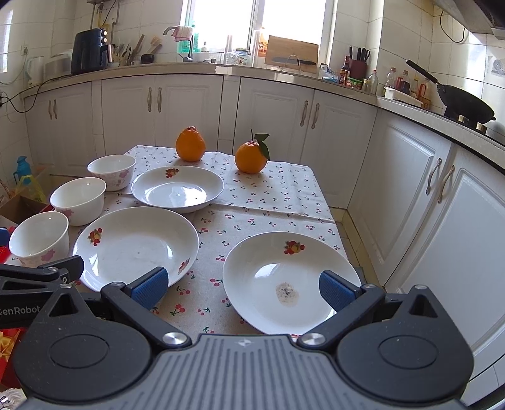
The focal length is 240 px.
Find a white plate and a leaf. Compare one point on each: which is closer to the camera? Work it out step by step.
White plate: pixel (127, 242), depth: about 32.3 cm
Leaf: pixel (264, 148), depth: about 55.7 cm
Comparison: 32.3 < 55.7
Closer: white plate
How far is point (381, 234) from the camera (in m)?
0.975
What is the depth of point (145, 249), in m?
0.320
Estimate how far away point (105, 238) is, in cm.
31.5
